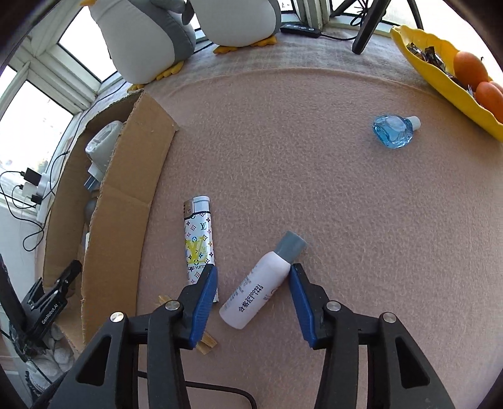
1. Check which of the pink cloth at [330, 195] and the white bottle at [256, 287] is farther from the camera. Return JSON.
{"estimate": "pink cloth"}
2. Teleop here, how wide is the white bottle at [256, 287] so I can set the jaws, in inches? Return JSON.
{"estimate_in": 0.8}
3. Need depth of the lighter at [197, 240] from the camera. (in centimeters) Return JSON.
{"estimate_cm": 13.8}
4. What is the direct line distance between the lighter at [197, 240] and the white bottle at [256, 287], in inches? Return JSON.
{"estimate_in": 2.2}
